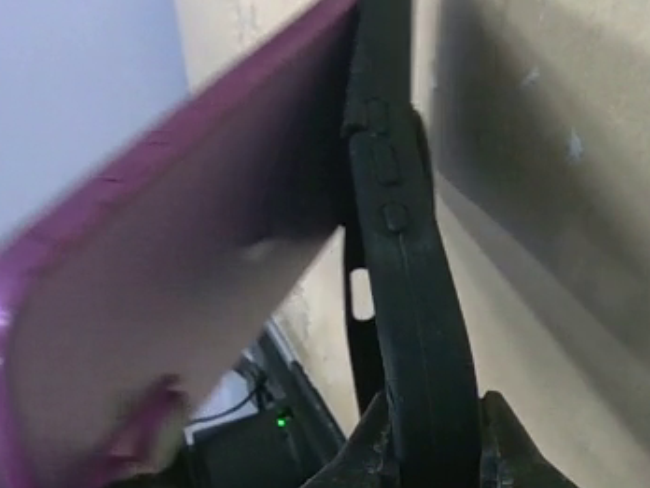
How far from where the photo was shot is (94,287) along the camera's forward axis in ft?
0.415

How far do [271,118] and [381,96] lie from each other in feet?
0.080

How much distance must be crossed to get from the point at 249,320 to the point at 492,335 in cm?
8.6

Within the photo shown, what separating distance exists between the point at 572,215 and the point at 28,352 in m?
0.119

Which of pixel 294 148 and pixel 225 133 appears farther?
pixel 294 148

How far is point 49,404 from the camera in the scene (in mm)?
124

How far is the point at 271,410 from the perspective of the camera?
49.3cm

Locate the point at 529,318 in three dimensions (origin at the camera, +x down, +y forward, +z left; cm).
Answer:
(2.0, 21.3, -5.5)

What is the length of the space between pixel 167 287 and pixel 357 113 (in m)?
0.045

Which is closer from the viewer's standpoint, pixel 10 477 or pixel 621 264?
pixel 10 477

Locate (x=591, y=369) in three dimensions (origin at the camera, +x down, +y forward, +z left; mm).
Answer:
(30, 187, -64)

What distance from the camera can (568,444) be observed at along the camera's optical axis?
20.6 cm

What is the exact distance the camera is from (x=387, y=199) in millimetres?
130

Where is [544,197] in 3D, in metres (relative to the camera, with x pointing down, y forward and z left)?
(-0.011, 0.192, -0.053)

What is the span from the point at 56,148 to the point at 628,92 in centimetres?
57.3

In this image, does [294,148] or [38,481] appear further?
[294,148]

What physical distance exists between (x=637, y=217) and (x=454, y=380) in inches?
2.76

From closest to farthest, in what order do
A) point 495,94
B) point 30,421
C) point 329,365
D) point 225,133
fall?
point 30,421
point 225,133
point 495,94
point 329,365

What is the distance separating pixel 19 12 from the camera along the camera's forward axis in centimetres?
61.6

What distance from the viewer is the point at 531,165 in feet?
0.639

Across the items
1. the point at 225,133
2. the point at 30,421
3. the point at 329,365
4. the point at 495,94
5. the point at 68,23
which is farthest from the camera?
the point at 68,23

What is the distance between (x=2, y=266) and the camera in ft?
0.373

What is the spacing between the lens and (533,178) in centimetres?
19.5
